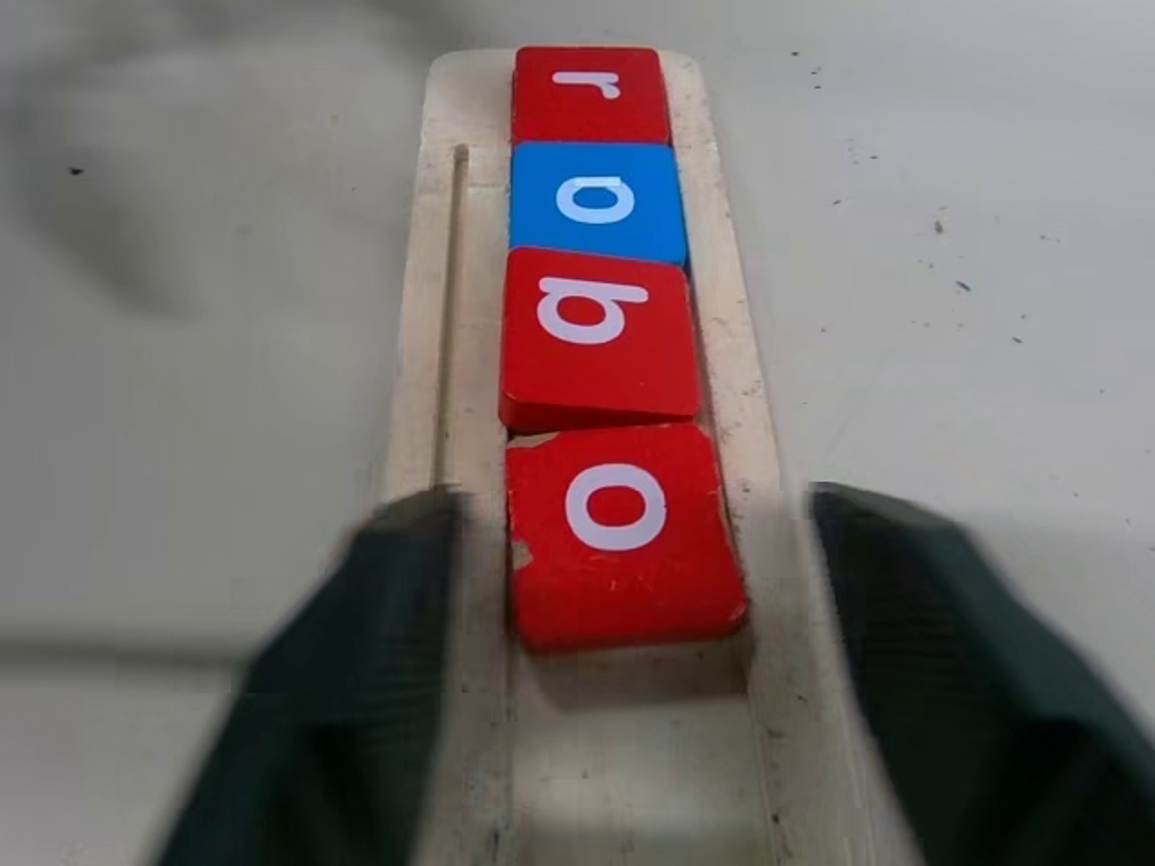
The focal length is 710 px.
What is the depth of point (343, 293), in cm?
13.2
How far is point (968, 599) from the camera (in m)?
0.072
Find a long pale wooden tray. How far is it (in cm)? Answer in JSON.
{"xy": [711, 753], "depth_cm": 9.1}
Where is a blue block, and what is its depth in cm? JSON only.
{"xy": [632, 221], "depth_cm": 12.7}
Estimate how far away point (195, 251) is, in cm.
13.6
